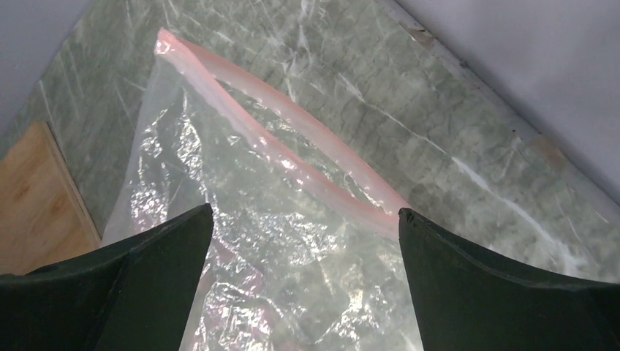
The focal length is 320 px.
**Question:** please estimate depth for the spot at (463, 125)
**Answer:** 22.4 centimetres

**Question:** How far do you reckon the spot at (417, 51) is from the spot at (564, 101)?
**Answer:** 10.0 centimetres

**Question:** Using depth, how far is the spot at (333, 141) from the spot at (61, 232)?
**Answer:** 33.1 centimetres

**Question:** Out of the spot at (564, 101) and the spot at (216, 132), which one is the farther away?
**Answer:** The spot at (216, 132)

